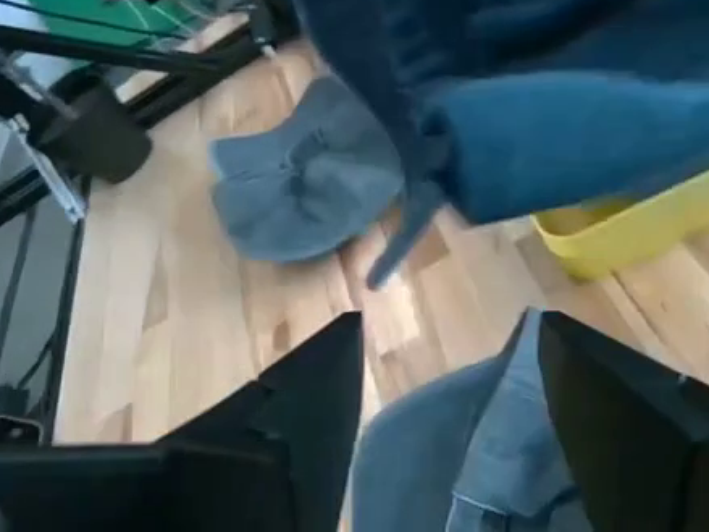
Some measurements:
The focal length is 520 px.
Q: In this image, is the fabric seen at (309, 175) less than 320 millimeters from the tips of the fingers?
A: No
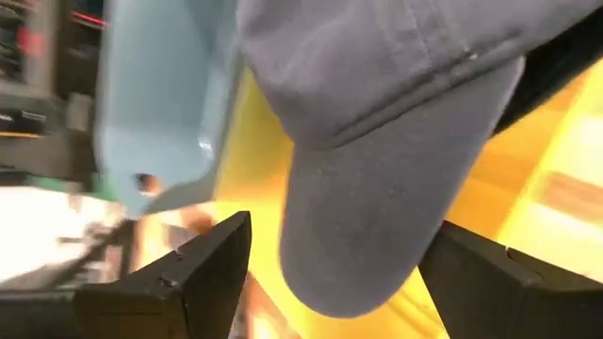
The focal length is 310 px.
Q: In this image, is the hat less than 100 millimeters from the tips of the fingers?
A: Yes
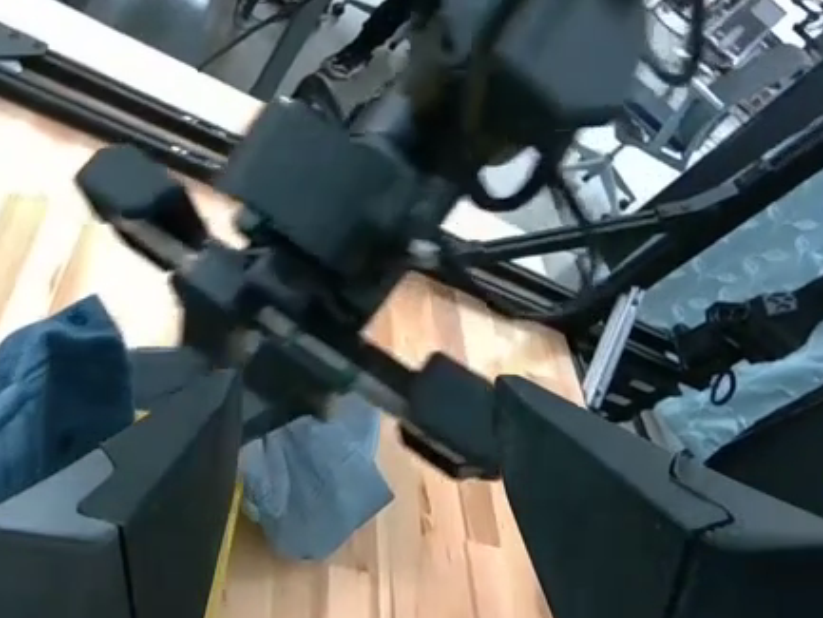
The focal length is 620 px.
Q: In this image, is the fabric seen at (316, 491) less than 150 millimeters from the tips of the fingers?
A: No
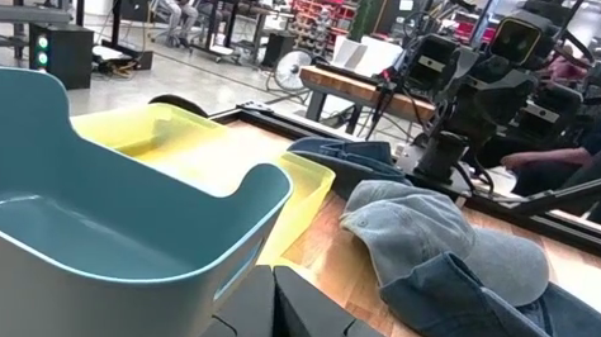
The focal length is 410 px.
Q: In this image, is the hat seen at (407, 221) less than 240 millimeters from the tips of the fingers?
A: No
